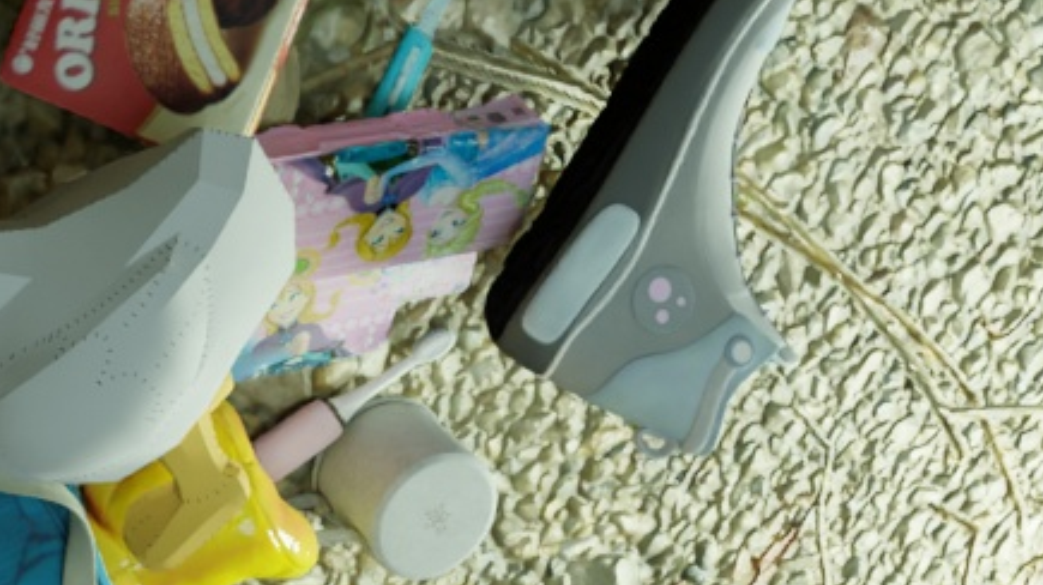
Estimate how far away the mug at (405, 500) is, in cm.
121.4
